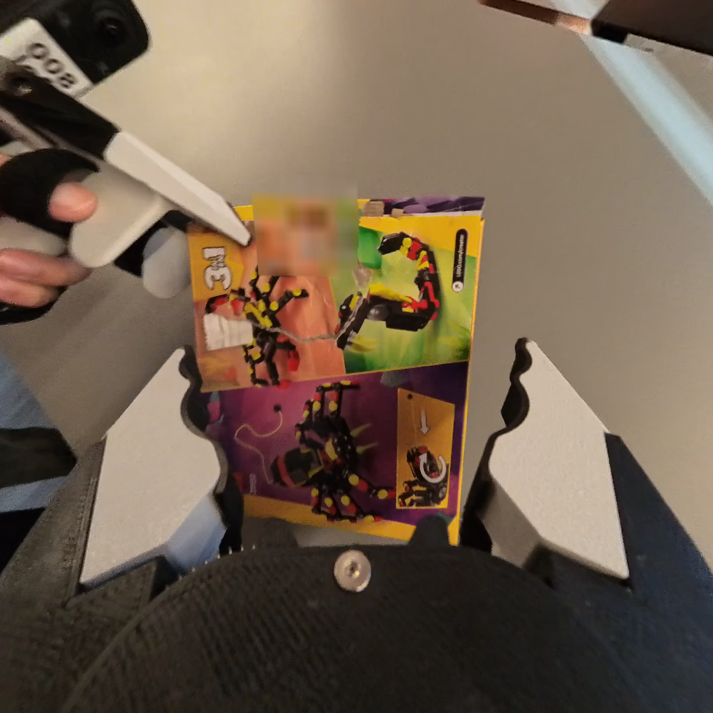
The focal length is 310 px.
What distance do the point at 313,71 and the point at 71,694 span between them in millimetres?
466

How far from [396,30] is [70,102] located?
36.8 cm

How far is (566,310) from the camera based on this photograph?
8.58 inches

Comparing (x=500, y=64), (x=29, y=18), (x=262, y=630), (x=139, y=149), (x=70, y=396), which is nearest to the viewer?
(x=262, y=630)

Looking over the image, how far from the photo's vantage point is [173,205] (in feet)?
0.474

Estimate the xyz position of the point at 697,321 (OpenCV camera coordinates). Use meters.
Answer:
(0.225, -0.023, 0.202)

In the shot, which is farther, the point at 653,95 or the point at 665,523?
the point at 653,95

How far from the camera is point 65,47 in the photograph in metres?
0.169

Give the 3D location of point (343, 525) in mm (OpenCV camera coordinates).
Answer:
(-7, 85, 154)

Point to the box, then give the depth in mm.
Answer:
[336,367], 147 mm

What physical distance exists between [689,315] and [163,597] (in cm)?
30.4

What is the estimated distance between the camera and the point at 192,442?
7.8 cm

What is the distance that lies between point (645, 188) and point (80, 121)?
1.166ft

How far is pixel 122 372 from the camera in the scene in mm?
259

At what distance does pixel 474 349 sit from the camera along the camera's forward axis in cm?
22.0

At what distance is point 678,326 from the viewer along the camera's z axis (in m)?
0.203

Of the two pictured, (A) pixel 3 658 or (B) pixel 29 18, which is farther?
(B) pixel 29 18

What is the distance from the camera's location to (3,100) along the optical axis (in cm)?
12.6
